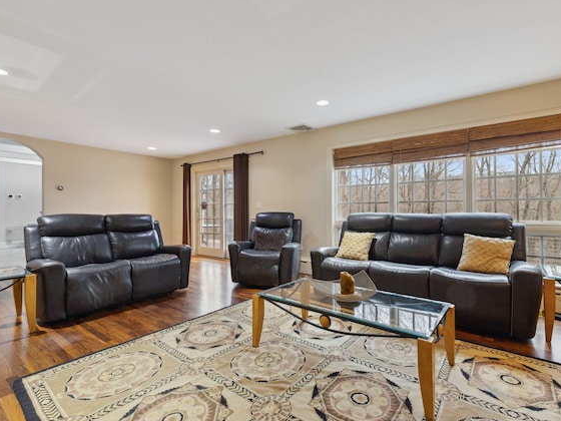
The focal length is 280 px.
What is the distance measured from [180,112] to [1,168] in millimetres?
7685

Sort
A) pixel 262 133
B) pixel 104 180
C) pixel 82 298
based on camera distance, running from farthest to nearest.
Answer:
1. pixel 104 180
2. pixel 262 133
3. pixel 82 298

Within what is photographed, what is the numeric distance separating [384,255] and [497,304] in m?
1.29

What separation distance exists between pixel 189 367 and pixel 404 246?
2.56 metres

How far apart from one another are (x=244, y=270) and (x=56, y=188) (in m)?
4.12

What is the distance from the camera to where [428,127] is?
355 centimetres

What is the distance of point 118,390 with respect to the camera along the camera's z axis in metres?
1.70

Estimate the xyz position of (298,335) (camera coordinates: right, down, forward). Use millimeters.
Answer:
(153, 1047, 2359)

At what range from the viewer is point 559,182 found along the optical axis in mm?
2854

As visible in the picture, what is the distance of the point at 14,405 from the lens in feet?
5.25

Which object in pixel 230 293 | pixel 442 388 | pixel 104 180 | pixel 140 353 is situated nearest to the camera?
pixel 442 388

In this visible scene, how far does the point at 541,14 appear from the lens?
6.04 ft

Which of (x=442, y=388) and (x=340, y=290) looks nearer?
(x=442, y=388)

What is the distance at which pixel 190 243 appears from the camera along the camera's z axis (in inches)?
268

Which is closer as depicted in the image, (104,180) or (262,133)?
(262,133)

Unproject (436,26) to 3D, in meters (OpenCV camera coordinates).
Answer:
(1.15, -1.35, 2.00)

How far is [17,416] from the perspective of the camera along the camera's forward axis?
151 centimetres

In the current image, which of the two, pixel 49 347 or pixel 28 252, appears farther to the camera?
pixel 28 252

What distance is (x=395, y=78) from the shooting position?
2818mm

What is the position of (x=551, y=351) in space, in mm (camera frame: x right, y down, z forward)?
(2031, 1052, 2002)

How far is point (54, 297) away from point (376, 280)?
120 inches

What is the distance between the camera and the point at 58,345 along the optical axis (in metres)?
2.30

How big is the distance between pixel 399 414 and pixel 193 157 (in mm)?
6363
